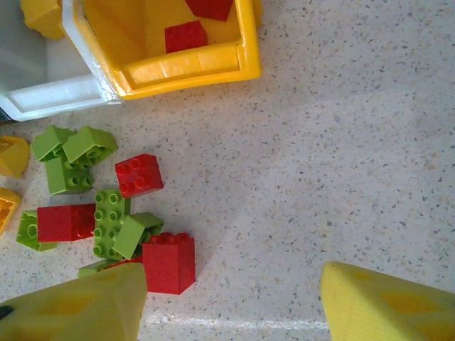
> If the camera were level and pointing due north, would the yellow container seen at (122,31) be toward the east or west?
west
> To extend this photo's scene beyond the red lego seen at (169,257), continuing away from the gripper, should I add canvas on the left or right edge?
left
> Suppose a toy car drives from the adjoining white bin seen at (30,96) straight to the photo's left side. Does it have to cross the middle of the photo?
no
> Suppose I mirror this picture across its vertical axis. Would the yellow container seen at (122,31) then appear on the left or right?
right
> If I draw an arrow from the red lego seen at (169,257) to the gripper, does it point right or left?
right
